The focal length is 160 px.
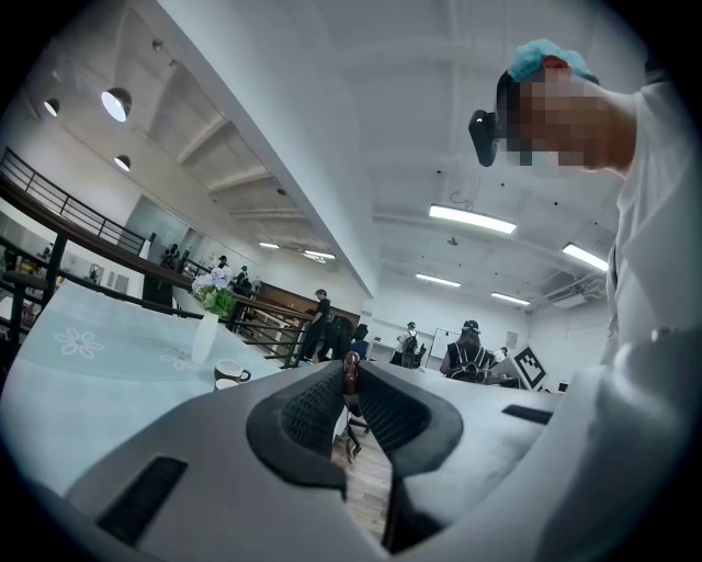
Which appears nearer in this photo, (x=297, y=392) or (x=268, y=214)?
(x=297, y=392)

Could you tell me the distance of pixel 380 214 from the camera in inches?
137.02

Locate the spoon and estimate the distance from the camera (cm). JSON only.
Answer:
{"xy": [351, 364], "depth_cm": 10.5}

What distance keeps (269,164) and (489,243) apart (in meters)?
4.226

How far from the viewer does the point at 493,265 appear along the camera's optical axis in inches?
141.86

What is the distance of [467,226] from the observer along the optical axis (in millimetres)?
2916

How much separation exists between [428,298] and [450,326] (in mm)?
1180

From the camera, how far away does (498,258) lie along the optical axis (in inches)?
130.29

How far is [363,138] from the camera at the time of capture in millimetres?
2108

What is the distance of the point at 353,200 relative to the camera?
2.652m

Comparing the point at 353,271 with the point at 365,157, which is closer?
the point at 365,157

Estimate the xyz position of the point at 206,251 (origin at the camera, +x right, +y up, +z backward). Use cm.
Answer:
(-508.9, 105.5, -470.0)

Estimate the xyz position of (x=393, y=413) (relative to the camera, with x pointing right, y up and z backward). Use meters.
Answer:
(0.022, -0.069, -0.072)

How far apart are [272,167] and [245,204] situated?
179.71 inches

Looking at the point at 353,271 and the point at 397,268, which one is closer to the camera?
the point at 353,271

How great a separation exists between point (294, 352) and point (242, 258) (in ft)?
16.873

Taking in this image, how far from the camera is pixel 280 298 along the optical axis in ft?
19.166

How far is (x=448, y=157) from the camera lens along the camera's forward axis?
6.348 ft
